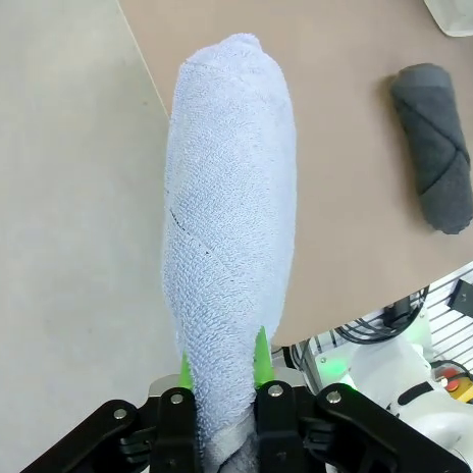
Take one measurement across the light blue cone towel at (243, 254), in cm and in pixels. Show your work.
Physical span ≈ 5.5 cm
Edge pixels: (164, 252), (293, 256)
Span in pixels = √((293 - 164)² + (256 - 252)²) = 129 px
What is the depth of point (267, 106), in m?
0.157
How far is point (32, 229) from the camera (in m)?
1.368
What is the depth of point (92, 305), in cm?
140.8
